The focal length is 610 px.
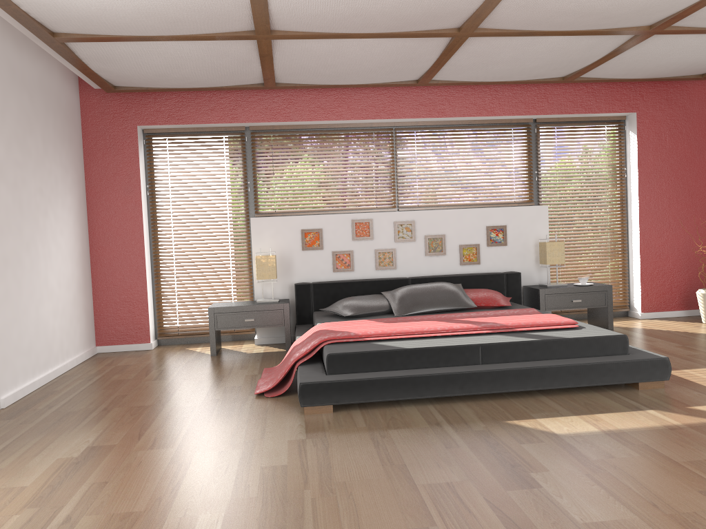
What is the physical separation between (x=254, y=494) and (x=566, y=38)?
3.84 m

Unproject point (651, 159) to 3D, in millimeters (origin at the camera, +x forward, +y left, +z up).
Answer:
(6212, -3036, 1068)

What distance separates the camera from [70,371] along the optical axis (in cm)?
491

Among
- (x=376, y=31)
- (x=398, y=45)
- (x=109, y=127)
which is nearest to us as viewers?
(x=376, y=31)

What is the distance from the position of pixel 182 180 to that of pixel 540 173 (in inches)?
142

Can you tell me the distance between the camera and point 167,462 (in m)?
2.76

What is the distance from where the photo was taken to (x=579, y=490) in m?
2.28

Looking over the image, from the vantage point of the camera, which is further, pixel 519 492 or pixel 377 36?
pixel 377 36

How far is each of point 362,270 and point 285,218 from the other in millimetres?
883

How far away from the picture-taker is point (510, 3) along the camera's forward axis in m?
3.74

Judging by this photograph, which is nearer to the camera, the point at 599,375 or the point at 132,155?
the point at 599,375

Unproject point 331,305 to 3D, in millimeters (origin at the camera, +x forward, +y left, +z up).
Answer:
(5235, 180, -351)

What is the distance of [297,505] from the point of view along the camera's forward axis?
7.39 ft

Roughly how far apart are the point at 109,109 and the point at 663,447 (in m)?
5.19

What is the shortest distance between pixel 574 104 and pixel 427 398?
3.87 meters

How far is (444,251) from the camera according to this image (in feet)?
19.4

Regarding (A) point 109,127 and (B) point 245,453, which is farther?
(A) point 109,127

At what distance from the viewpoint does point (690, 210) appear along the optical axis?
6277mm

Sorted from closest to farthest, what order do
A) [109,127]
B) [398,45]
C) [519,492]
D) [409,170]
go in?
1. [519,492]
2. [398,45]
3. [109,127]
4. [409,170]

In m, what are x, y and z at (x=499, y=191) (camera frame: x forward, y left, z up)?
(6.25, -1.50, 0.74)

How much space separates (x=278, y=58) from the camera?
15.3 ft

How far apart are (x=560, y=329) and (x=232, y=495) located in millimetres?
2503

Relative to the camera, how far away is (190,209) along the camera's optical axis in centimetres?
593
